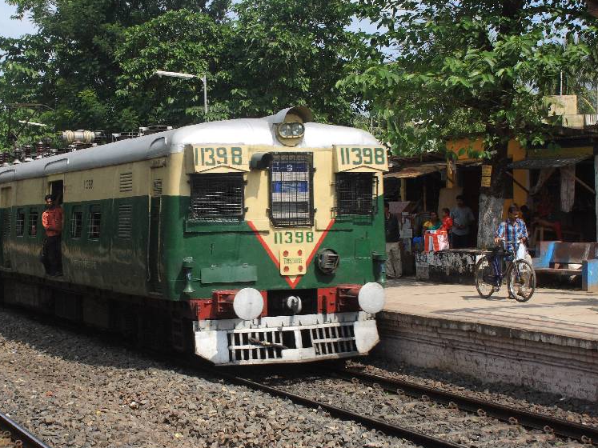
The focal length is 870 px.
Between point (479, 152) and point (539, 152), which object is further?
point (539, 152)

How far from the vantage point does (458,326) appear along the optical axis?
34.5 ft

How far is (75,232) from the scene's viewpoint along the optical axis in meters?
13.1

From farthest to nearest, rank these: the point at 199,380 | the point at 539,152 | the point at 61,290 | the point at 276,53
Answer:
the point at 276,53
the point at 539,152
the point at 61,290
the point at 199,380

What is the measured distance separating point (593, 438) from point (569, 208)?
40.5 ft

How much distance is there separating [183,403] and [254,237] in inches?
95.3

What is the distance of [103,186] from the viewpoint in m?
12.1

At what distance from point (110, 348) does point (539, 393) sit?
20.5ft

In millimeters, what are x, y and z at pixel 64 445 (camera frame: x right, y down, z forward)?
(-2031, 1918, 7416)

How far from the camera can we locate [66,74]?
36276 mm

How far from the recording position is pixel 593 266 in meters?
14.9

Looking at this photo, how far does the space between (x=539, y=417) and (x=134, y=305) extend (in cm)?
610

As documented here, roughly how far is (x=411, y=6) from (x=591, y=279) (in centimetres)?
615

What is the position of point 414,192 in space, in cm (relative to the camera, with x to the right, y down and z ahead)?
(318, -87, 2430)

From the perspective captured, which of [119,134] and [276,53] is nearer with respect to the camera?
[119,134]

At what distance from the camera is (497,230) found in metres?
15.2

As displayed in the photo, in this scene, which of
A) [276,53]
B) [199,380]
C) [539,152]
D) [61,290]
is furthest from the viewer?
[276,53]

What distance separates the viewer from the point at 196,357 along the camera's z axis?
1124 centimetres

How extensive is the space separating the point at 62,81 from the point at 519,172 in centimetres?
2102

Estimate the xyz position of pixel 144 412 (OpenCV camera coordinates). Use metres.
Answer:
(-1.55, 1.90, 8.65)

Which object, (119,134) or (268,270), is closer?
(268,270)

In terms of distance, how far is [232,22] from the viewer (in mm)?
32485

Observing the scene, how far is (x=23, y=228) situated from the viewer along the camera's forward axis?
50.5 feet
